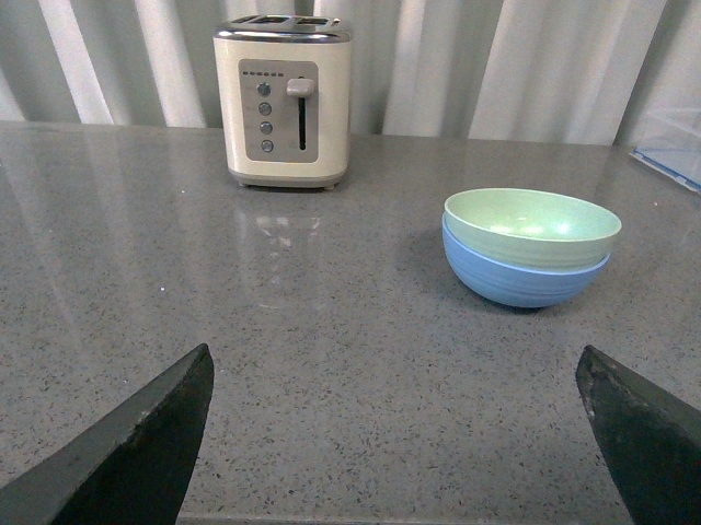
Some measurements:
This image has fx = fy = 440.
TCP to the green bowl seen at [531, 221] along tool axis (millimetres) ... 298
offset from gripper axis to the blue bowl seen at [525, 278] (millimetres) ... right: 116, then down: 92
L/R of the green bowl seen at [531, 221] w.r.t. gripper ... right
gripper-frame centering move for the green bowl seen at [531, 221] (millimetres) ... right: 162, then down: 96
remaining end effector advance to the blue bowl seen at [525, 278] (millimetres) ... 189
